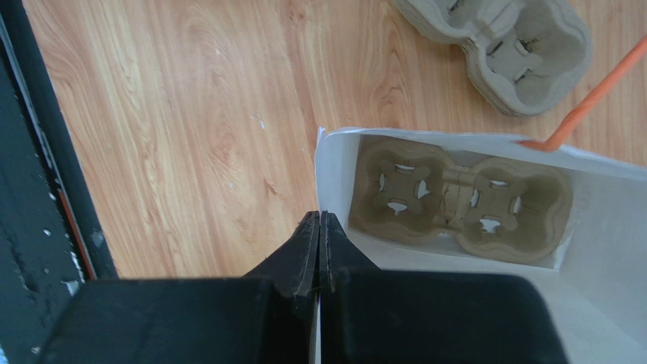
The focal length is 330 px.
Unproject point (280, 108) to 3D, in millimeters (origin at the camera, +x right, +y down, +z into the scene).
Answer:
(-44, -82, 372)

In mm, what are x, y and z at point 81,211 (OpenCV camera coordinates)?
(-284, 37, 386)

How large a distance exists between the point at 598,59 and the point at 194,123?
48.2 cm

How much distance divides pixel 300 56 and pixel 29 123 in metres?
0.309

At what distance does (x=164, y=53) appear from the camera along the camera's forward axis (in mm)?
352

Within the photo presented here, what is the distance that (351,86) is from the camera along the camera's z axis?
1.222 feet

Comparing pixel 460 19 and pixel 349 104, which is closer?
pixel 460 19

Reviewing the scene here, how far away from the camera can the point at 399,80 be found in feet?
1.229

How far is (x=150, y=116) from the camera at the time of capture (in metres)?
0.363

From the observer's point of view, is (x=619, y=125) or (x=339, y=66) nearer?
(x=339, y=66)

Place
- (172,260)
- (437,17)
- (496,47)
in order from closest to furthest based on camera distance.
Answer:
(437,17)
(496,47)
(172,260)

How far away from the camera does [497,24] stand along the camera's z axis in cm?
30.7

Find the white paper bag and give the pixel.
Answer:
[604,242]

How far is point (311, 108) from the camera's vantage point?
1.227ft

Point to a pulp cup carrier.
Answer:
(463, 201)

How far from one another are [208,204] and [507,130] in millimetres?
371

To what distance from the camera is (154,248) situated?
39.0 cm

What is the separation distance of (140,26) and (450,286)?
413 millimetres

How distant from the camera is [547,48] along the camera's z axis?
13.38 inches
